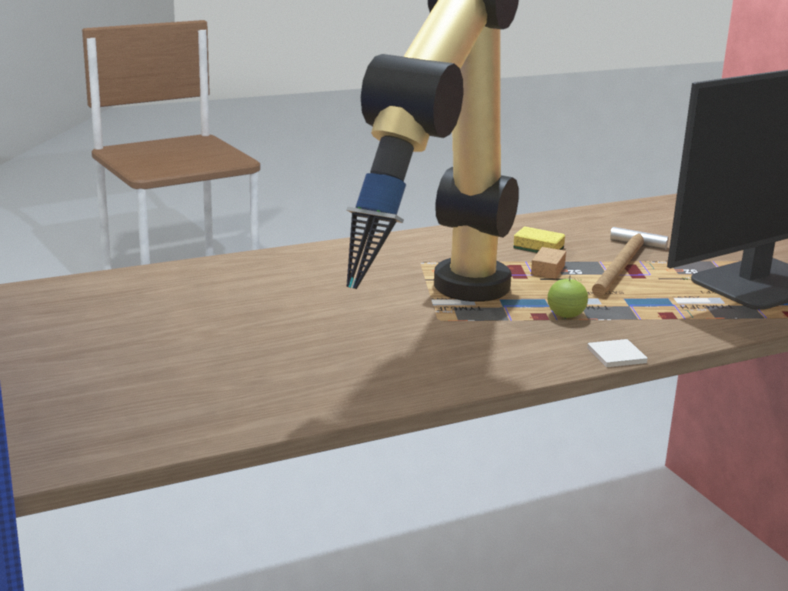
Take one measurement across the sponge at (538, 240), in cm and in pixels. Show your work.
Physical span ≈ 9.7 cm
Endpoints: (514, 236), (564, 246)
Apparent span = √((564 - 514)² + (246 - 236)²) = 51 px
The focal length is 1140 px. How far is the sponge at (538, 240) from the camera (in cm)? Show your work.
Distance = focal length × physical span / apparent span = 1140 × 9.7 / 51 = 216.8 cm
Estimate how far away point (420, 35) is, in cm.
165.9
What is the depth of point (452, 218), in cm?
194.9
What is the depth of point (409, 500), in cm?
273.8
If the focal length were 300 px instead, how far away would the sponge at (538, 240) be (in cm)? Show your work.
Distance = focal length × physical span / apparent span = 300 × 9.7 / 51 = 57.1 cm
